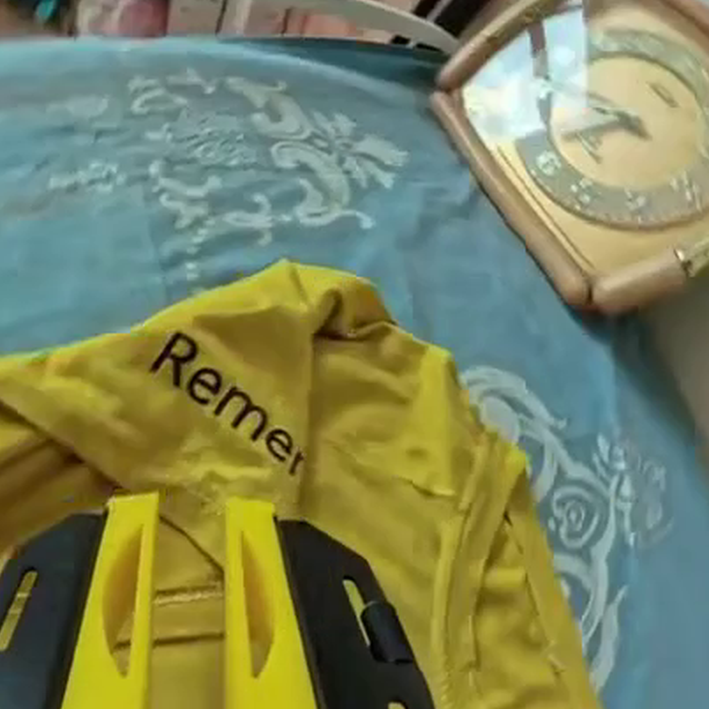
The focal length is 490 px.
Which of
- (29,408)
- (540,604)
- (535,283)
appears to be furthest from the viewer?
(535,283)

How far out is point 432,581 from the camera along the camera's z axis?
244 mm

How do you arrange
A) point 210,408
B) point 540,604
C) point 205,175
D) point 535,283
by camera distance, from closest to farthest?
point 210,408, point 540,604, point 205,175, point 535,283

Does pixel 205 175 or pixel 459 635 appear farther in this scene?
pixel 205 175

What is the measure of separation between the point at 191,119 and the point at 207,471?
1.121 ft

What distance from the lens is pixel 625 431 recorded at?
1.392 feet

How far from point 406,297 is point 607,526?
0.227m

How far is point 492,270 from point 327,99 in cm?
26.0

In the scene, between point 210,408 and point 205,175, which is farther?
point 205,175

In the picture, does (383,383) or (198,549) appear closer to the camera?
(198,549)

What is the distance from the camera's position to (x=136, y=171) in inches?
13.53

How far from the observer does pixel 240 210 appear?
360mm

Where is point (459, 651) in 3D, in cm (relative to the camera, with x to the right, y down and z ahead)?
(6.5, 14.9, 23.2)

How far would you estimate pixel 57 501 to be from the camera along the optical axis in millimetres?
176

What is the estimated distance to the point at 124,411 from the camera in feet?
0.674

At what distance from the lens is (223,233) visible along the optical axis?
337 mm

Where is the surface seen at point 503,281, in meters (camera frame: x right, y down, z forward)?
(0.136, -0.070, 0.464)

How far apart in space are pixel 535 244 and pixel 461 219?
8.4 cm

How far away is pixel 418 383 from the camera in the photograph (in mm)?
314

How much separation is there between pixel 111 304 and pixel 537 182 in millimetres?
478

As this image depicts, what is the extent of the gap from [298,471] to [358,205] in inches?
10.54

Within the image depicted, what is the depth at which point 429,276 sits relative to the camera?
41.2cm

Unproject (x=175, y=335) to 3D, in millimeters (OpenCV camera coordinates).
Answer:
(-85, -11, 232)
